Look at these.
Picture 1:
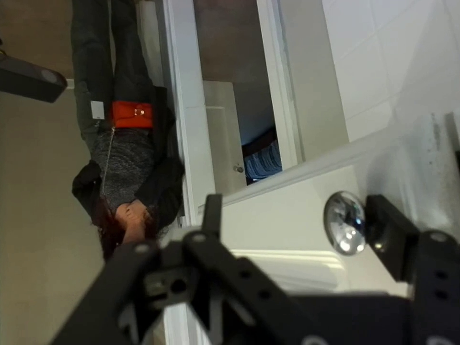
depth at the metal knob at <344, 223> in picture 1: 0.175 meters
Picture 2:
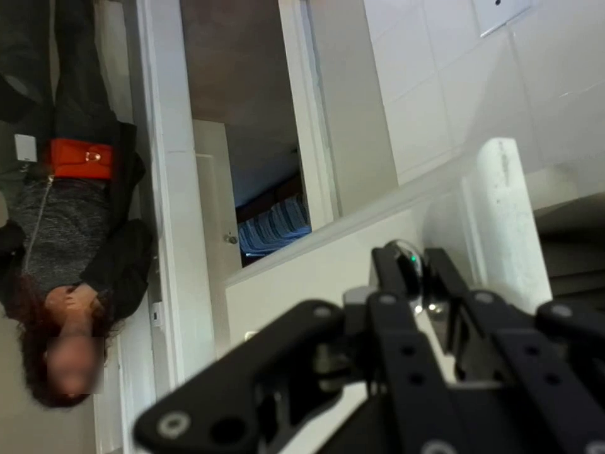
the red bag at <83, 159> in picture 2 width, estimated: 0.122 meters
